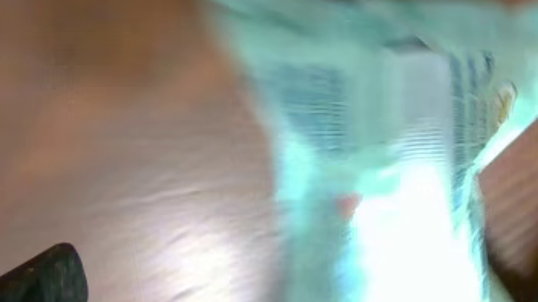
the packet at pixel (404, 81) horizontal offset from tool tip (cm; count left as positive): -1.7
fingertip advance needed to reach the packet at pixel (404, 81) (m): 0.023
